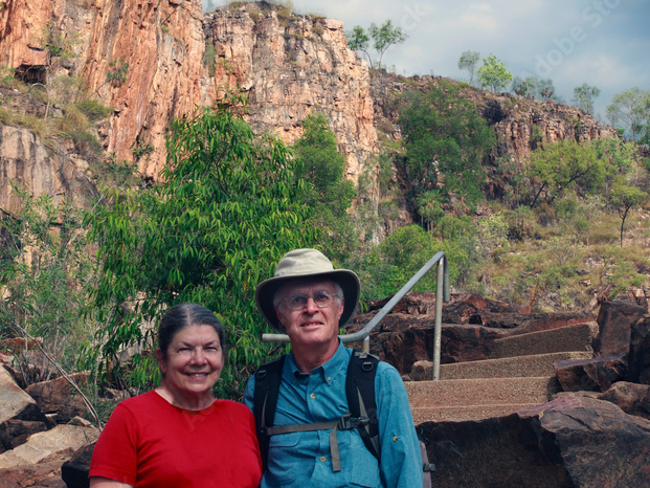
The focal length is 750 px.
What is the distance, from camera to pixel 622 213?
53.6 meters

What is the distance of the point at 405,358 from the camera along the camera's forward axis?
865cm

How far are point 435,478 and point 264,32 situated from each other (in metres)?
49.3

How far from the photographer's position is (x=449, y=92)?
57.9m

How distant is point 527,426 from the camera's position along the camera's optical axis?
4.23m

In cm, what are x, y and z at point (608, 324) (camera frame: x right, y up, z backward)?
(275, -77, -737)

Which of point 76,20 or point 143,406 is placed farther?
point 76,20

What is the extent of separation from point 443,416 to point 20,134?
24.2 m

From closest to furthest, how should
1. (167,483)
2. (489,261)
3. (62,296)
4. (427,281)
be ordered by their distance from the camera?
(167,483)
(62,296)
(427,281)
(489,261)

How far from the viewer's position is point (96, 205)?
8863 millimetres

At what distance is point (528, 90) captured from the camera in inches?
2778

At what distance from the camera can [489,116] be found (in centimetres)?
6326

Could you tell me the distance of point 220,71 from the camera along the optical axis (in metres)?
48.4

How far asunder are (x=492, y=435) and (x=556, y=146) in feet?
191

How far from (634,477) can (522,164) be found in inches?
2337

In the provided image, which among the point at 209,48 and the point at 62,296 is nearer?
the point at 62,296

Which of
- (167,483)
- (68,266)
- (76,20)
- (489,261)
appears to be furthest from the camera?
(489,261)

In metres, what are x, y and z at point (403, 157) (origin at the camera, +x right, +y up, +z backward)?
(5.87, 6.50, -56.19)

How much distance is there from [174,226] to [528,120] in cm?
6020

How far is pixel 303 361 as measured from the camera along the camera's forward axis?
95.7 inches

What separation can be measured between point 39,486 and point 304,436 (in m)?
5.25

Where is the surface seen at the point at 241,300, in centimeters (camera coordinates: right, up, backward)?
(-79, -53, -703)
